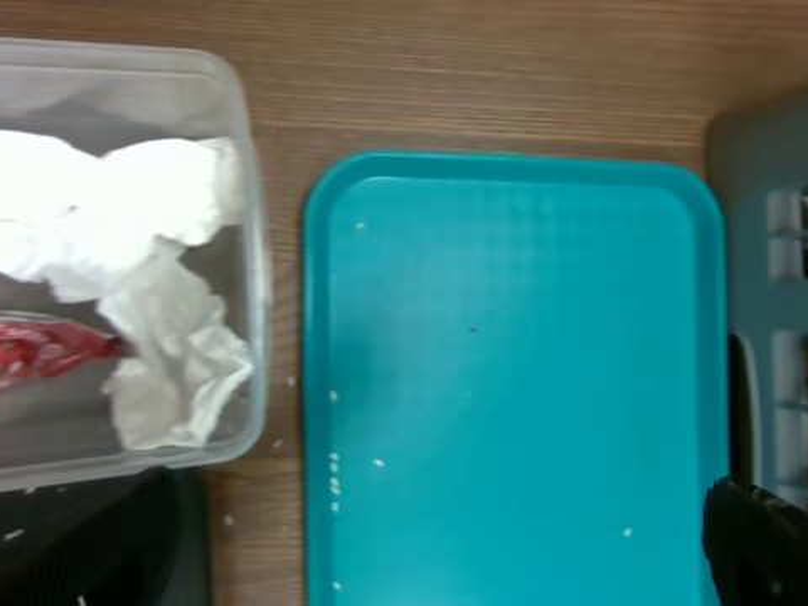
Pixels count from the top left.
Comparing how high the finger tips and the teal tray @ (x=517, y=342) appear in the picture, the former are lower.
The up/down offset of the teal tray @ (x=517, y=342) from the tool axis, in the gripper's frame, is 12.1 cm down.
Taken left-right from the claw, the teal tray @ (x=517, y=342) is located 5.0 cm right.
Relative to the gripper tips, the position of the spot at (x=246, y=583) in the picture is lower.
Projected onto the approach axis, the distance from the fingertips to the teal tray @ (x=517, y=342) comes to 26.3 cm.
